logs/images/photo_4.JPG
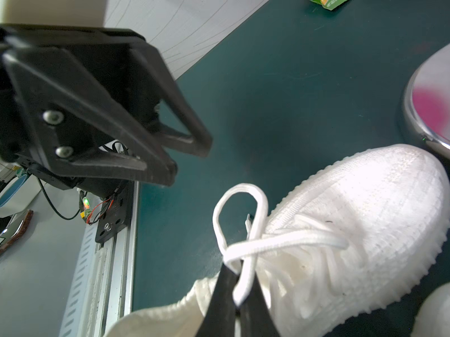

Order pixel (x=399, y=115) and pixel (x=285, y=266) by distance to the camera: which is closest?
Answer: Pixel (x=285, y=266).
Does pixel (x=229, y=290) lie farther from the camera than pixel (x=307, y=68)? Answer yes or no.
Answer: No.
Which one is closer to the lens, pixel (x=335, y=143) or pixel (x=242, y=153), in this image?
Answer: Pixel (x=335, y=143).
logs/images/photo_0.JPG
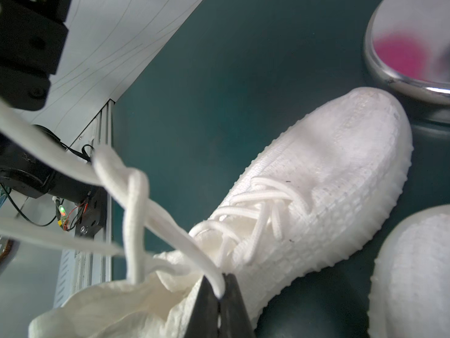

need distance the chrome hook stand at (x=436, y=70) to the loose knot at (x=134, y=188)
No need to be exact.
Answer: 0.19 metres.
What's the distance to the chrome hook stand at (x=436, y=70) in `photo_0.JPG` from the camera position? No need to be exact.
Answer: 0.14 metres.
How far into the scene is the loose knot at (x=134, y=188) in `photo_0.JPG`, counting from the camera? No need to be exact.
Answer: 0.06 metres.
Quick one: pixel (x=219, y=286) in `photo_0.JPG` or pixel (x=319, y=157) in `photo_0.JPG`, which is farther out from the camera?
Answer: Pixel (x=319, y=157) in `photo_0.JPG`.
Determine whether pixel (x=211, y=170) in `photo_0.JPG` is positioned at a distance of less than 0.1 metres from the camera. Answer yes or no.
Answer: No.
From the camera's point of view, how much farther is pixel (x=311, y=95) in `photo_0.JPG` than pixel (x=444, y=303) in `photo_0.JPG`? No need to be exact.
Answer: 0.12 metres.
